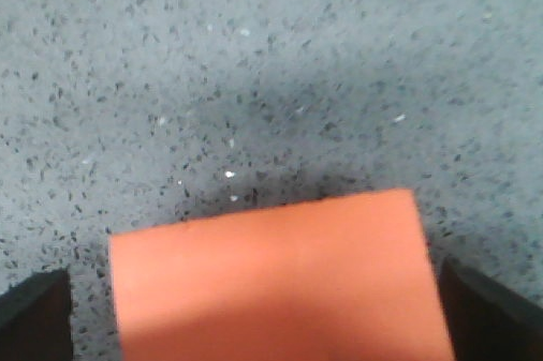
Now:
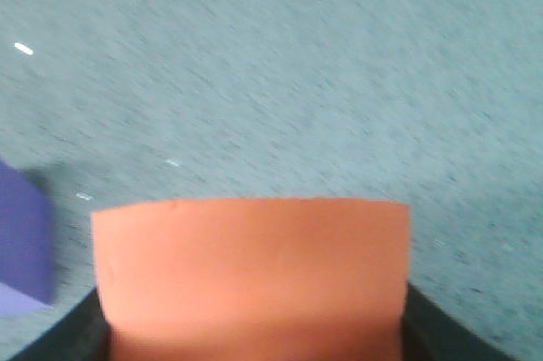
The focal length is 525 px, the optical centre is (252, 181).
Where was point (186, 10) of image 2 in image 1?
out of view
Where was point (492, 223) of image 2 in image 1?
[383, 81]
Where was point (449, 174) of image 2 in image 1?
[329, 5]
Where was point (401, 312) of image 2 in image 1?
on the gripper
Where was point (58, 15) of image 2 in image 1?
out of view
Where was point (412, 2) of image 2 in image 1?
out of view
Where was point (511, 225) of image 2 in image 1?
[410, 85]
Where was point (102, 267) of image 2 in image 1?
moved
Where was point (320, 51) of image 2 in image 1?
out of view
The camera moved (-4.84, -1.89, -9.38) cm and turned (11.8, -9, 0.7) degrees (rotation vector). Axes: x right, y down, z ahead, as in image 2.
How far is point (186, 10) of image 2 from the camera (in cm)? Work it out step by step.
Same point in image 1: out of view, so can't triangulate
Depth ≈ 33.8 cm
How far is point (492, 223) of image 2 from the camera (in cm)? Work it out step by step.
Same point in image 1: (383, 81)
Lens distortion: small
Without the rotation = (383, 81) rotated by (-11.8, 9, -0.7) degrees = (471, 186)
Shift in y = 186 - 223 = -37 px
Pixels from centre = 186 - 181 = 5 px
Depth = (focal length · move down - pixels from centre · move ahead) / shift = (525 · (-1.89) - 5 · (-9.38)) / (-37) = (-992.25 - (-46.9)) / (-37) = -945.35 / (-37) = 25.6 cm
